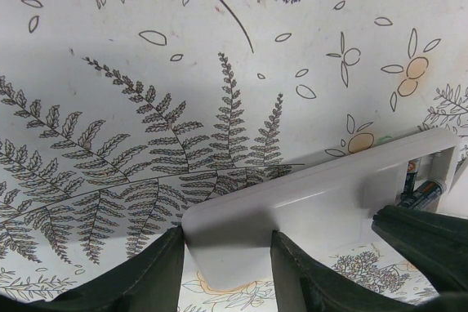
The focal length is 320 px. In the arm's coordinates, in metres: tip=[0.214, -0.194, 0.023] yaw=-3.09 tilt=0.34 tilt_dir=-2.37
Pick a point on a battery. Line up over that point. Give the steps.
Battery: pixel (430, 191)
Spot straight below the gripper: (227, 237)
Error right in the picture ≈ 0.099 m
Error up in the picture ≈ 0.015 m
Picture right, in the arm's axes = (cos(yaw), sin(yaw)) = (cos(-3.09), sin(-3.09)) = (-0.999, -0.052)
Picture up, in the arm's axes = (-sin(yaw), cos(yaw)) = (0.052, -0.999)
Move = error right × picture right + error up × picture up = 0.099 × (-0.999, -0.052) + 0.015 × (0.052, -0.999) = (-0.098, -0.020) m
Target = tip + move = (0.214, -0.194) + (-0.098, -0.020) = (0.116, -0.214) m
Distance to move = √((-0.098)² + (-0.020)²) = 0.100 m
Already lined up (within 0.02 m)? 0.100 ≥ 0.02, so no
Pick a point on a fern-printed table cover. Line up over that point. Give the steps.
Fern-printed table cover: pixel (128, 112)
Spot straight below the gripper: (227, 237)
Error right in the picture ≈ -0.034 m
Error up in the picture ≈ 0.061 m
Picture right, in the arm's axes = (cos(yaw), sin(yaw)) = (cos(-3.09), sin(-3.09)) = (-0.999, -0.052)
Picture up, in the arm's axes = (-sin(yaw), cos(yaw)) = (0.052, -0.999)
Move = error right × picture right + error up × picture up = -0.034 × (-0.999, -0.052) + 0.061 × (0.052, -0.999) = (0.037, -0.059) m
Target = tip + move = (0.214, -0.194) + (0.037, -0.059) = (0.251, -0.253) m
Distance to move = √(0.037² + (-0.059)²) = 0.070 m
Already lined up (within 0.02 m)? 0.070 ≥ 0.02, so no
